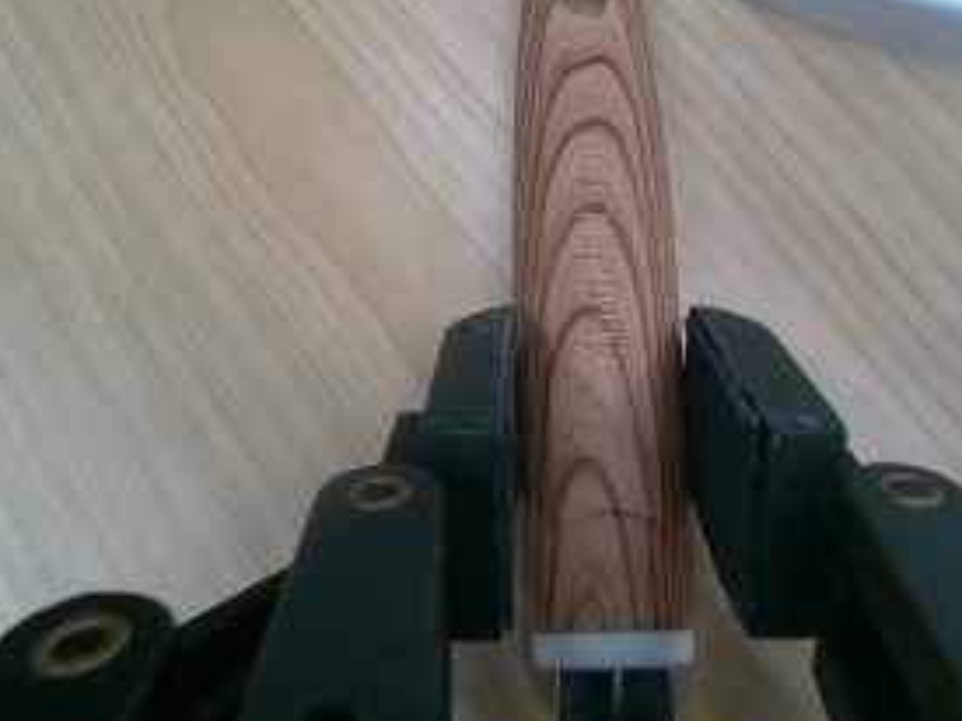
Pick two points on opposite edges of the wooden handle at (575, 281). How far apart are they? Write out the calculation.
True span ≈ 1.9 cm
Edge pixels: (520, 283), (674, 278)
Apparent span = √((674 − 520)² + (283 − 278)²) = 154 px
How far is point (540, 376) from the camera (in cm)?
9.1
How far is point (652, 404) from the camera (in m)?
0.090
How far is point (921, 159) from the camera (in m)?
0.125
